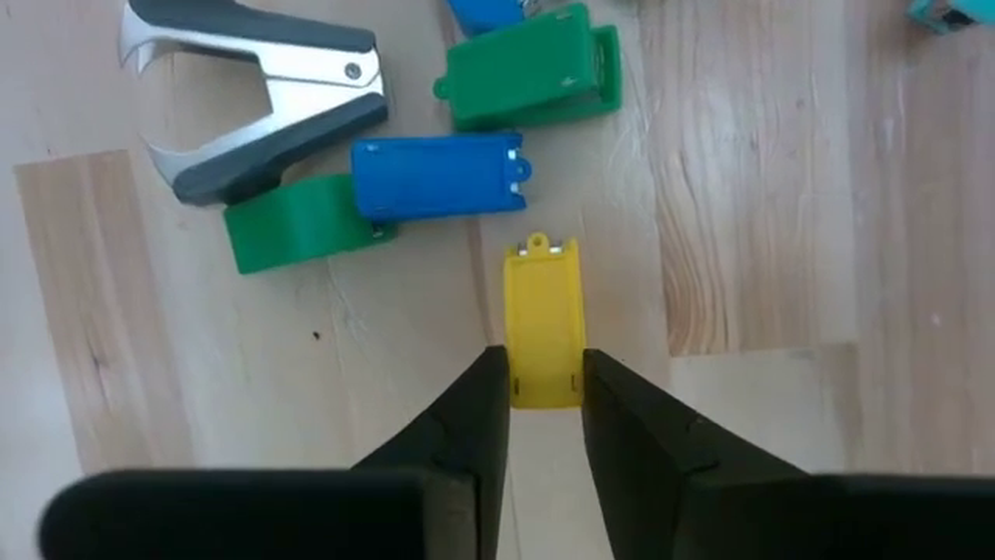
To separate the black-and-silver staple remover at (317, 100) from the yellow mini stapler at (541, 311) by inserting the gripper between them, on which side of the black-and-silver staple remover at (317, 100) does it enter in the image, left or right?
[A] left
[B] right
B
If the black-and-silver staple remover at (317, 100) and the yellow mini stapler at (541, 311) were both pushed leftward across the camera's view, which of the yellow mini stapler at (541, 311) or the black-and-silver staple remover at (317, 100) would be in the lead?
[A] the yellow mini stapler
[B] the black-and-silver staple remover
B
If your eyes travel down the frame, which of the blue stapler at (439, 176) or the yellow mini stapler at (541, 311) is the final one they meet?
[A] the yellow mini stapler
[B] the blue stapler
A
